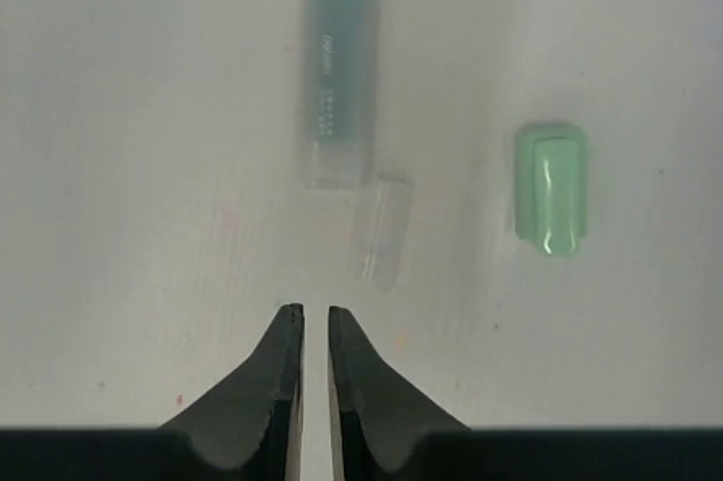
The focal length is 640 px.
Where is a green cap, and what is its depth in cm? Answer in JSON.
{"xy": [548, 151], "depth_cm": 22.0}
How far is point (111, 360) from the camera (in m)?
0.28
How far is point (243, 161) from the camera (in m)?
0.25
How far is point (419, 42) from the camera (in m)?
0.24
